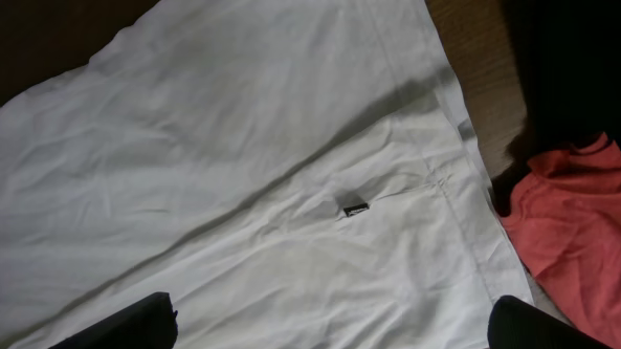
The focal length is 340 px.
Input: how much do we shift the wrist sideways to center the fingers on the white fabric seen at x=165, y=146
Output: 117mm to the left
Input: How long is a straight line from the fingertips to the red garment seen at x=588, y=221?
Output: roughly 203mm
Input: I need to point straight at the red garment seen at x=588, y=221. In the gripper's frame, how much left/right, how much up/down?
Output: 162mm to the right, 37mm down
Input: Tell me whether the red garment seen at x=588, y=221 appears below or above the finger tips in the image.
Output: above
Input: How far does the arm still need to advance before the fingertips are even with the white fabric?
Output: roughly 155mm
